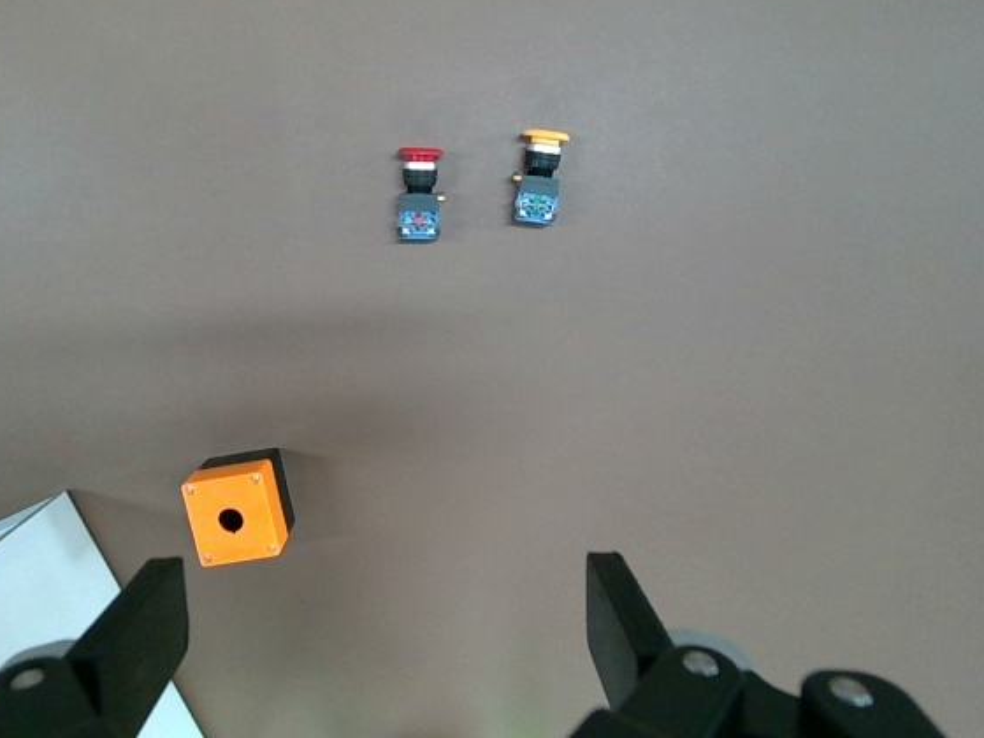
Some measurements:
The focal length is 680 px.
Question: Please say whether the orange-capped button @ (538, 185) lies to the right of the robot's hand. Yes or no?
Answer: Yes

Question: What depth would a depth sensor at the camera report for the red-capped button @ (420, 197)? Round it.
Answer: 57 centimetres

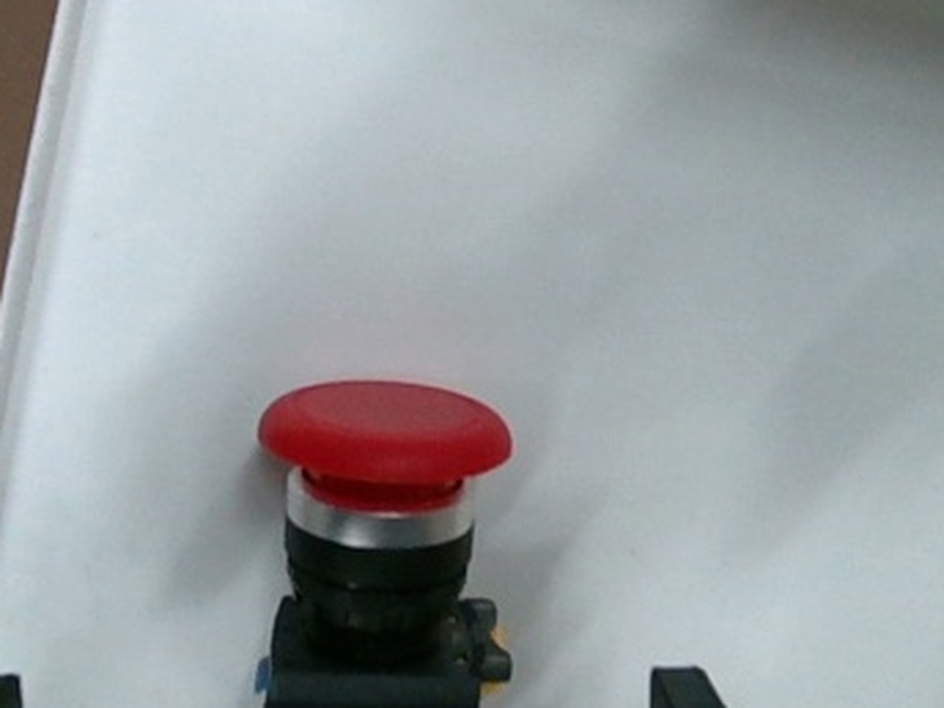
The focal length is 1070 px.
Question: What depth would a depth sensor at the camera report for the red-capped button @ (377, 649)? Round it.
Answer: 16 centimetres

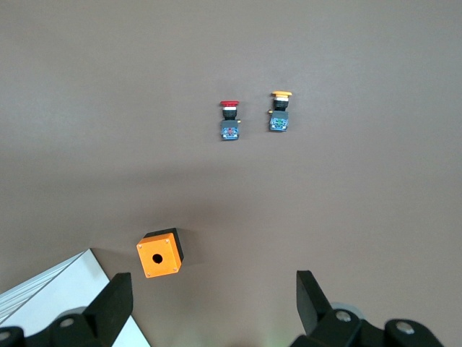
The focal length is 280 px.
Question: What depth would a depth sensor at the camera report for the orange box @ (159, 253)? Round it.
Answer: 58 centimetres

